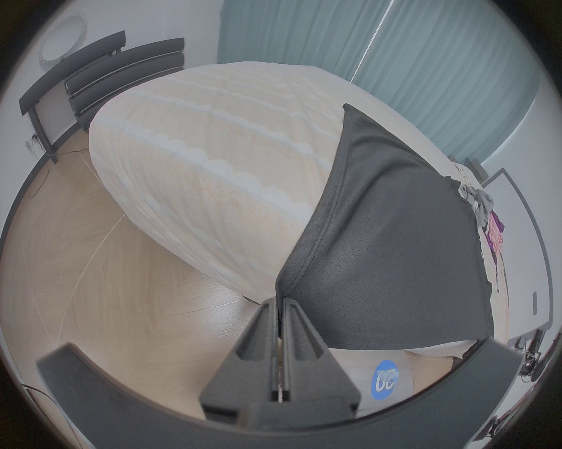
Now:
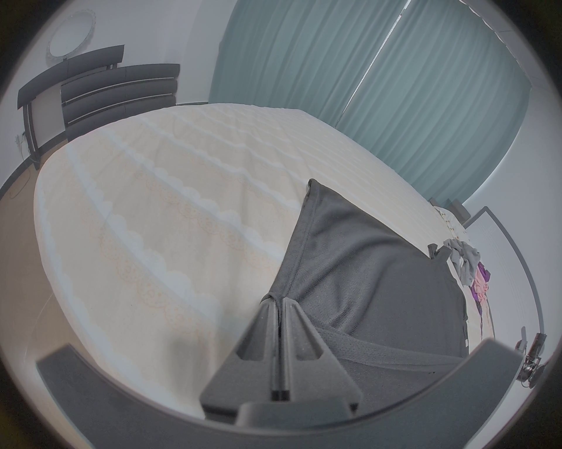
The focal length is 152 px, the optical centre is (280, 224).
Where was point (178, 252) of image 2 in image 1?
[274, 125]
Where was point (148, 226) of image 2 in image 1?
[246, 114]
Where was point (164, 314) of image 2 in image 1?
[276, 149]
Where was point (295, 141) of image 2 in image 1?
[321, 87]
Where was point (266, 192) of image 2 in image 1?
[315, 109]
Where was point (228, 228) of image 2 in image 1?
[300, 120]
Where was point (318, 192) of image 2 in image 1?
[352, 114]
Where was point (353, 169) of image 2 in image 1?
[373, 111]
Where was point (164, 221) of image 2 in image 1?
[256, 113]
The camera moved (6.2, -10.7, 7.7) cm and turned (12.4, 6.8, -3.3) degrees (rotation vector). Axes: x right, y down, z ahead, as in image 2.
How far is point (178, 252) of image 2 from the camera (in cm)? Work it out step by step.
Match in image 1: (274, 125)
Lens distortion: too large to triangulate
Estimated depth: about 11.1 cm
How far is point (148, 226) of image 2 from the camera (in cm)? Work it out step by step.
Match in image 1: (246, 114)
Lens distortion: too large to triangulate
Estimated depth: about 11.1 cm
